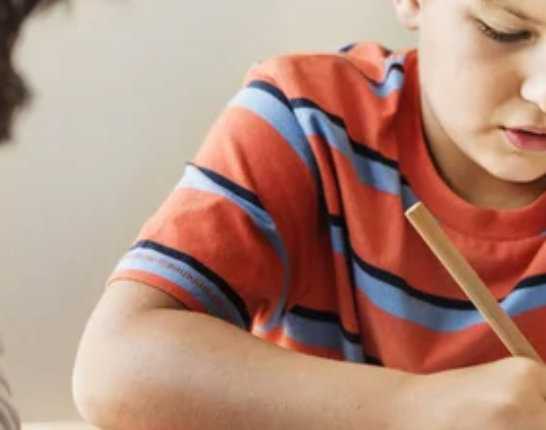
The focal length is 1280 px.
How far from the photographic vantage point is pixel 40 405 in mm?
1477

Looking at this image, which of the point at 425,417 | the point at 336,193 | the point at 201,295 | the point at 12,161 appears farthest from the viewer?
the point at 12,161

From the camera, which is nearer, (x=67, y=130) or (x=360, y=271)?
(x=360, y=271)

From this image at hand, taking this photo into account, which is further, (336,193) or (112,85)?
(112,85)

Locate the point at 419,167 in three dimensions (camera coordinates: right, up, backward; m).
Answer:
(0.11, 0.04, -1.00)

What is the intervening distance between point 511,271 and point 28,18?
2.06ft

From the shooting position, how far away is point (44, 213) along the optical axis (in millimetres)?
1463

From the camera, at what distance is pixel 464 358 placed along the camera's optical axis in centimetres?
97

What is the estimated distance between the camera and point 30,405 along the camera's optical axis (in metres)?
1.48

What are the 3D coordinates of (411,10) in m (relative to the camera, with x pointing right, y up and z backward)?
(0.11, 0.16, -0.99)

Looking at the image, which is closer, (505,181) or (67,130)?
(505,181)

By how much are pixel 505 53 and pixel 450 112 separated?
71mm

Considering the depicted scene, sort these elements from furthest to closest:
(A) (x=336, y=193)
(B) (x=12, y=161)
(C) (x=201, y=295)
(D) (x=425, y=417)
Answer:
1. (B) (x=12, y=161)
2. (A) (x=336, y=193)
3. (C) (x=201, y=295)
4. (D) (x=425, y=417)

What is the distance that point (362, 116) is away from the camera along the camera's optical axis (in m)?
1.01

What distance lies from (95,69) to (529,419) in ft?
3.05

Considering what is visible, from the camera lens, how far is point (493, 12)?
0.85 m

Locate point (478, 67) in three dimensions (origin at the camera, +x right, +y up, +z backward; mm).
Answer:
(141, 101, -870)

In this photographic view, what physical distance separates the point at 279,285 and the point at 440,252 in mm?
257

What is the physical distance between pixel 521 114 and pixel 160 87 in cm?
67

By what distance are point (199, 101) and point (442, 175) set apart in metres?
0.51

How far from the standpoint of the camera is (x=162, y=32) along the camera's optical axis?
146 centimetres

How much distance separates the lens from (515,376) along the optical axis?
648mm

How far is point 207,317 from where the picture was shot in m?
0.76
